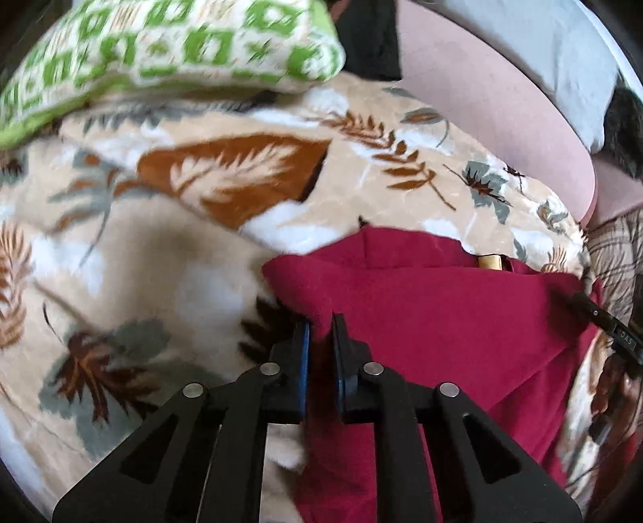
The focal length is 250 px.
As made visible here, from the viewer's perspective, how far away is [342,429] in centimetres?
10.5

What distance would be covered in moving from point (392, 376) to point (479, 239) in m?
0.225

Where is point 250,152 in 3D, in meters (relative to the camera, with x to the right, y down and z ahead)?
(-0.056, -0.092, 0.184)

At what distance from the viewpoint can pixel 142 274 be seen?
0.132 metres

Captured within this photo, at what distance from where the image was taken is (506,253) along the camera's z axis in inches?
9.25

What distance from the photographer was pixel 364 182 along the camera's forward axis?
204 millimetres

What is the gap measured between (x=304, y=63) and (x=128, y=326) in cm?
24.1

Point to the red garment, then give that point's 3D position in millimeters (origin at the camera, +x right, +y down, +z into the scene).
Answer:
(442, 322), at (81, 38, 146)

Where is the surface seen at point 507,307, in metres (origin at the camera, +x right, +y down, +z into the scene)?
(0.168, 0.038, 0.171)

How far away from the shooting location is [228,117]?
186 mm

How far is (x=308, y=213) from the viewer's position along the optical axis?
17.4cm

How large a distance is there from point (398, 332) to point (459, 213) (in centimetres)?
16.5

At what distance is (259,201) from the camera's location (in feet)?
0.516

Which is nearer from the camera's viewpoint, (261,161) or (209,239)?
(209,239)

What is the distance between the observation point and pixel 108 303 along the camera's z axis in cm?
11.8

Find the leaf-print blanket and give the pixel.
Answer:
(160, 262)

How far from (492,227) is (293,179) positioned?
0.760 ft

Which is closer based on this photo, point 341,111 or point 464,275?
point 464,275

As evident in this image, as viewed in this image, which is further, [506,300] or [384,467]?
[506,300]
